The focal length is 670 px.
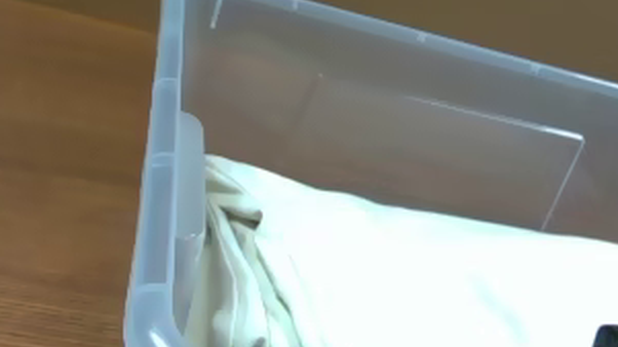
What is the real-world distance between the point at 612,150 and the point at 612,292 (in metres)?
0.120

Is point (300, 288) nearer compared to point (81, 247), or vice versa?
point (300, 288)

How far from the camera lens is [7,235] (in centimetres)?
33.7

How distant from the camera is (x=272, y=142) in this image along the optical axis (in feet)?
1.362

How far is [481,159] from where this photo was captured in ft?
1.461

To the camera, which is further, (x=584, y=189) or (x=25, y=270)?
(x=584, y=189)

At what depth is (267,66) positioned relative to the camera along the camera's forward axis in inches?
15.18

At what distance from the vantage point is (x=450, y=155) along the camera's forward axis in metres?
0.439

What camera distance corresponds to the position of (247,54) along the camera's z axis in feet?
1.246

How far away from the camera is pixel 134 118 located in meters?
0.470

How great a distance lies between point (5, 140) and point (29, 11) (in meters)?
0.203

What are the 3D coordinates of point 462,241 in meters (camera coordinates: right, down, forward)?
(0.081, 0.035, 0.365)

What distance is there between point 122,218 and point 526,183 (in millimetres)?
268

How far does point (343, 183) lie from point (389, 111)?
0.058m

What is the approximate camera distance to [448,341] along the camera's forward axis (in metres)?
0.293

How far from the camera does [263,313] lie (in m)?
0.262

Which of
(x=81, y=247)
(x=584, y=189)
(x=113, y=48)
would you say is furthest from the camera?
(x=113, y=48)

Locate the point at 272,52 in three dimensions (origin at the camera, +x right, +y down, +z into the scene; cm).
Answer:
(-2.2, -7.0, 38.1)

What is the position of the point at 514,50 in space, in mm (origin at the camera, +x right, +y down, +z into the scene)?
(202, -122, 662)

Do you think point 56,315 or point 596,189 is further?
point 596,189

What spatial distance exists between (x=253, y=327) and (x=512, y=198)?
0.269m

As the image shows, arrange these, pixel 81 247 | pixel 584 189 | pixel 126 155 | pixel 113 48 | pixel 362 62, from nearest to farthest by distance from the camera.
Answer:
1. pixel 81 247
2. pixel 362 62
3. pixel 126 155
4. pixel 584 189
5. pixel 113 48

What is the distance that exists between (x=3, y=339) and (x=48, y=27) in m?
0.329
